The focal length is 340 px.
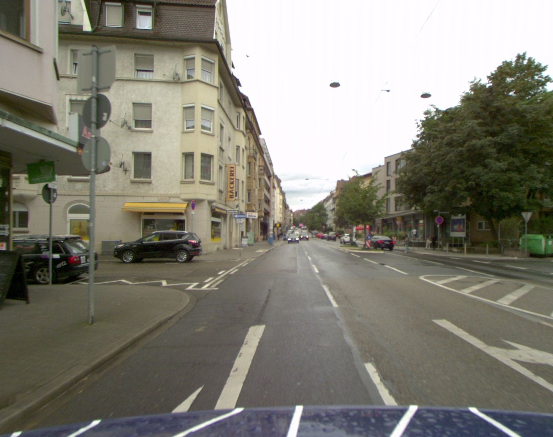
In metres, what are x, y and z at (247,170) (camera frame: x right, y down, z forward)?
(-3.17, -5.32, 39.25)

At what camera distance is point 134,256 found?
58.8 ft

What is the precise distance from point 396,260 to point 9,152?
18.1 meters

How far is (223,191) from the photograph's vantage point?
26.6 metres

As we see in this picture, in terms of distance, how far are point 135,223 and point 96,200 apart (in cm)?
280

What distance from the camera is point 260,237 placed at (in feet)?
171

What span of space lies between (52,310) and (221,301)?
134 inches

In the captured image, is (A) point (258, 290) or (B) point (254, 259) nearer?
(A) point (258, 290)

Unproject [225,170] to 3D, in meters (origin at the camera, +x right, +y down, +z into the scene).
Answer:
(-3.96, -3.81, 27.66)

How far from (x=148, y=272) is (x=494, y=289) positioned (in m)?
12.9

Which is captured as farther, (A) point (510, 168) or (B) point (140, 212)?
(A) point (510, 168)

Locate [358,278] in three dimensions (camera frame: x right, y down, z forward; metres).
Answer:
(3.05, 2.19, 12.08)

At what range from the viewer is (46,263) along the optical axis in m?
11.2

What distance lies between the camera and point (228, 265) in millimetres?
17089

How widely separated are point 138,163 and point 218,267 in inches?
432

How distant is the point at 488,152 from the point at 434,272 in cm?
1521

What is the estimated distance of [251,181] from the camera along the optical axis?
40.8 m

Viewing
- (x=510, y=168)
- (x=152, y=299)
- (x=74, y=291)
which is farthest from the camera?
(x=510, y=168)

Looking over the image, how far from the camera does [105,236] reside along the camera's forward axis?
22.3 m

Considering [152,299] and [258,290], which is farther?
[258,290]

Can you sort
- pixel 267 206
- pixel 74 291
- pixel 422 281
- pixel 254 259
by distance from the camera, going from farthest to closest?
pixel 267 206
pixel 254 259
pixel 422 281
pixel 74 291

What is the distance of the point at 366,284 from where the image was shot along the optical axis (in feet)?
34.9

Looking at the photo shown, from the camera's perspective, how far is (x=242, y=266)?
54.6 feet
